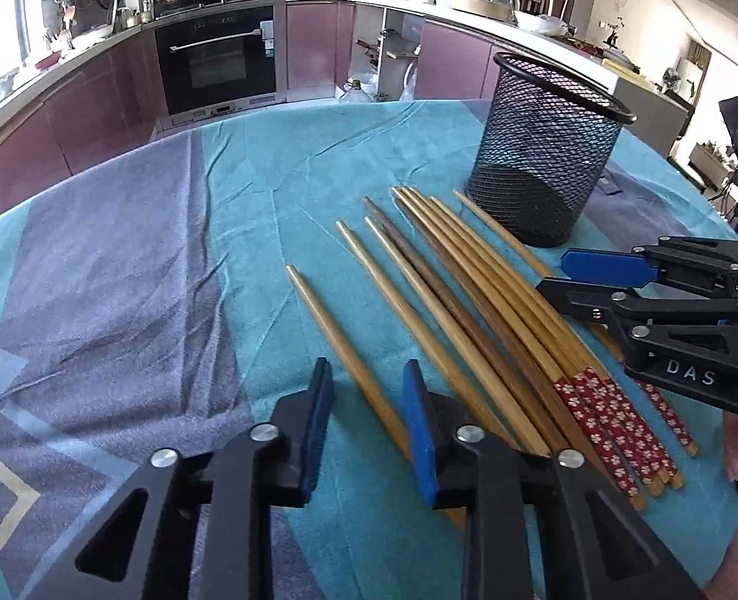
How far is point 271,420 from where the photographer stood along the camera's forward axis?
8.6 cm

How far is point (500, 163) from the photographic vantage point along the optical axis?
0.170 meters

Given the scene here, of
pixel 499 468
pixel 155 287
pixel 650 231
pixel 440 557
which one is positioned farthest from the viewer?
pixel 650 231

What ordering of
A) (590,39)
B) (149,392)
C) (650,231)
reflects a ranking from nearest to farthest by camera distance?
(149,392), (650,231), (590,39)

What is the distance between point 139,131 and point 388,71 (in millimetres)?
1379

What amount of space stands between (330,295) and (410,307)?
0.036 meters

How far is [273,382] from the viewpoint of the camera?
124mm

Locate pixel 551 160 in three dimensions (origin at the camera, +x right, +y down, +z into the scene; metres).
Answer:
(0.095, -0.071, 0.145)

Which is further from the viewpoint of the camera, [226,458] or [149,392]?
[149,392]

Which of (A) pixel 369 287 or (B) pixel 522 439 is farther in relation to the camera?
(A) pixel 369 287

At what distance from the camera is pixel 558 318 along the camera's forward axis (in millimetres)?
149

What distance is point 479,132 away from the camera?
0.271 metres

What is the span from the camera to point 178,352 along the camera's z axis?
126 mm

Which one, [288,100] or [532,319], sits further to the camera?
[288,100]

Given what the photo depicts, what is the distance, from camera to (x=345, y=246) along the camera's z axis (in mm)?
171

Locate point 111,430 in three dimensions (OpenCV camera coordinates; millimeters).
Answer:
(-105, 55, 100)

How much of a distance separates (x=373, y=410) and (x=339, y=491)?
33 mm

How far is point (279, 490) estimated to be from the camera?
2.51 inches

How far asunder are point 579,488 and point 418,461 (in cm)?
4.3

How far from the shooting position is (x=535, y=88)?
0.123m

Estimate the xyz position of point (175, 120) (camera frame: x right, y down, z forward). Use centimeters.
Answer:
(-128.1, -117.2, 172.8)

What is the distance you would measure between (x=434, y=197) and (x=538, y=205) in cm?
6.5

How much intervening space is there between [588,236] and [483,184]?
0.091 metres
